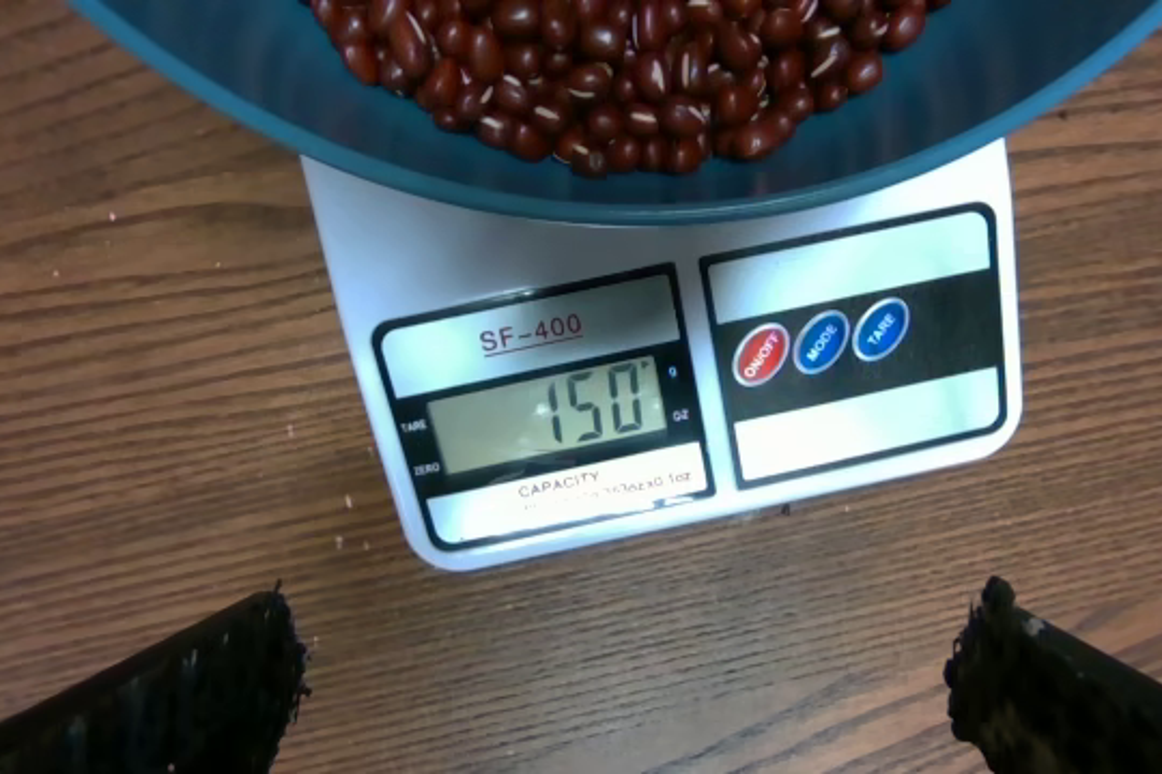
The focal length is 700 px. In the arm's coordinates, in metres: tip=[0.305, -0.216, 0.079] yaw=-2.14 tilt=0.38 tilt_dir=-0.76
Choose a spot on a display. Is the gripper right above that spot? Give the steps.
Display: at (547, 416)
Going straight down, the gripper lands at: (617, 505)
Gap right in the picture ~ -0.016 m
Gap up in the picture ~ 0.022 m
Picture right, in the arm's axes = (cos(yaw), sin(yaw)) = (cos(-2.14), sin(-2.14)) = (-0.539, -0.842)
Picture up, in the arm's axes = (-sin(yaw), cos(yaw)) = (0.842, -0.539)
Move = gap right * picture right + gap up * picture up = -0.016 * (-0.539, -0.842) + 0.022 * (0.842, -0.539) = (0.027, 0.002) m
Target = tip + move = (0.305, -0.216) + (0.027, 0.002) = (0.332, -0.214) m
Length of the move = sqrt(0.027**2 + 0.002**2) = 0.027 m
Lined up (within 0.02 m)? 0.027 >= 0.02, so no
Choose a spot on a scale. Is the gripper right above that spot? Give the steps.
Scale: at (633, 379)
Going straight down, the gripper lands at: (617, 505)
Gap right in the picture ~ 0.003 m
Gap up in the picture ~ 0.030 m
Picture right, in the arm's axes = (cos(yaw), sin(yaw)) = (cos(-2.14), sin(-2.14)) = (-0.539, -0.842)
Picture up, in the arm's axes = (-sin(yaw), cos(yaw)) = (0.842, -0.539)
Move = gap right * picture right + gap up * picture up = 0.003 * (-0.539, -0.842) + 0.030 * (0.842, -0.539) = (0.024, -0.019) m
Target = tip + move = (0.305, -0.216) + (0.024, -0.019) = (0.329, -0.235) m
Length of the move = sqrt(0.024**2 + (-0.019)**2) = 0.031 m
Lined up (within 0.02 m)? 0.031 >= 0.02, so no
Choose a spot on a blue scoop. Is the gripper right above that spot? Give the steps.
Blue scoop: at (1008, 54)
Going straight down, the gripper lands at: (617, 505)
Gap right in the picture ~ 0.048 m
Gap up in the picture ~ 0.078 m
Picture right, in the arm's axes = (cos(yaw), sin(yaw)) = (cos(-2.14), sin(-2.14)) = (-0.539, -0.842)
Picture up, in the arm's axes = (-sin(yaw), cos(yaw)) = (0.842, -0.539)
Move = gap right * picture right + gap up * picture up = 0.048 * (-0.539, -0.842) + 0.078 * (0.842, -0.539) = (0.040, -0.082) m
Target = tip + move = (0.305, -0.216) + (0.040, -0.082) = (0.345, -0.298) m
Length of the move = sqrt(0.040**2 + (-0.082)**2) = 0.091 m
Lined up (within 0.02 m)? 0.091 >= 0.02, so no
